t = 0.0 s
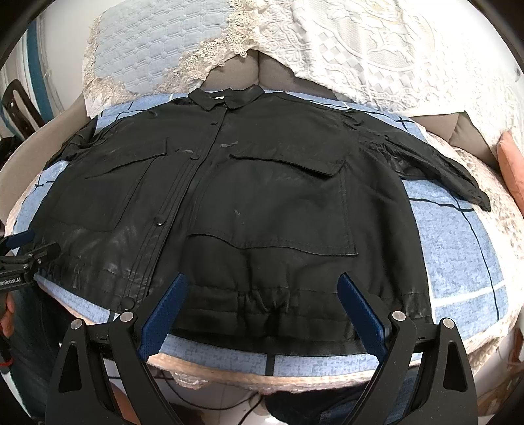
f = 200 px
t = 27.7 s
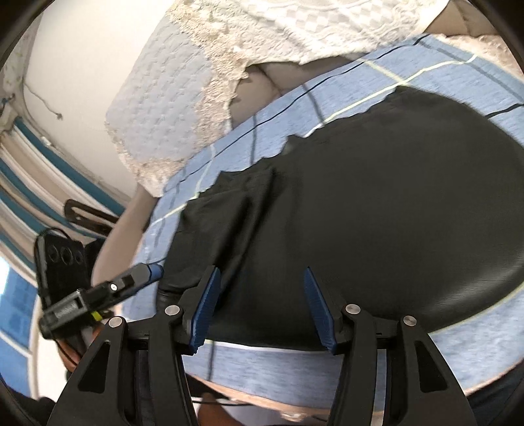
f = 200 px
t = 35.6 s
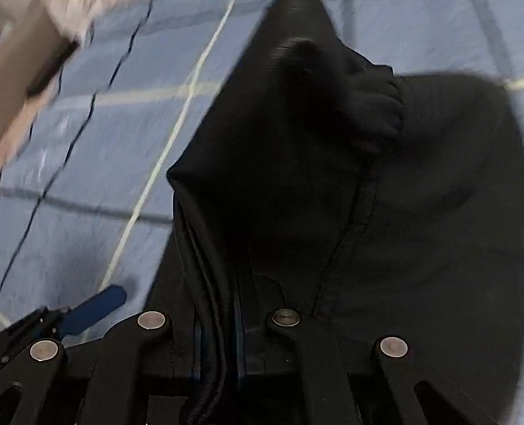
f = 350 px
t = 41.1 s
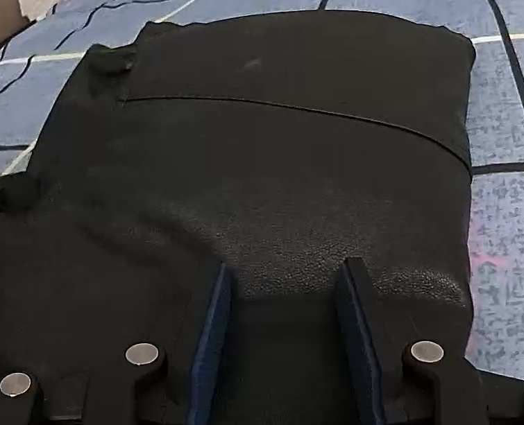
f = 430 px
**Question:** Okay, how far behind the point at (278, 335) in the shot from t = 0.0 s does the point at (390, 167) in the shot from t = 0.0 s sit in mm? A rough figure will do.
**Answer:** about 101 mm

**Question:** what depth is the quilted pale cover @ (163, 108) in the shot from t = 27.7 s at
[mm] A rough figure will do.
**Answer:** about 556 mm

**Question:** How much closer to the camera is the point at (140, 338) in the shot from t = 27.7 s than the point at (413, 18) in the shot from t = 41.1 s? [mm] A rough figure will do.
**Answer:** 263 mm

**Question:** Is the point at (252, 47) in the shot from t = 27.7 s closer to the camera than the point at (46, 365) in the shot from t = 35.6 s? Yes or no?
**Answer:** no

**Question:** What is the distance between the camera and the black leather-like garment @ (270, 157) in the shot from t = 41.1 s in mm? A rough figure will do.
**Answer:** about 158 mm

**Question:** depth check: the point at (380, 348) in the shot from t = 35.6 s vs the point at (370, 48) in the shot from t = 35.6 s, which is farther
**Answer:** the point at (370, 48) in the shot from t = 35.6 s

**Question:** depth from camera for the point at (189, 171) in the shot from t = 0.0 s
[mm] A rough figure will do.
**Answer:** about 265 mm

